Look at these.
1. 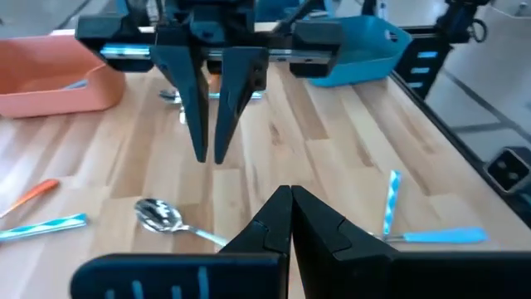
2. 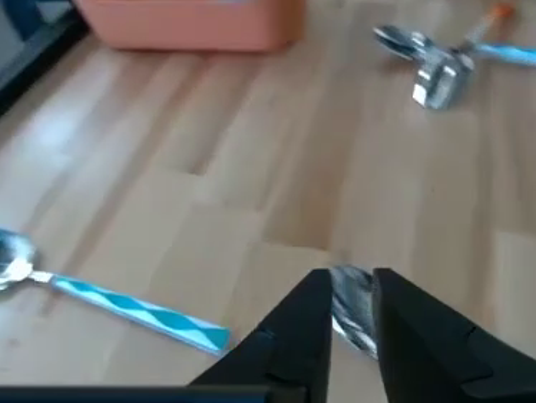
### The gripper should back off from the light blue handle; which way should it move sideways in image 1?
left

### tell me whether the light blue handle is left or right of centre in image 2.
left

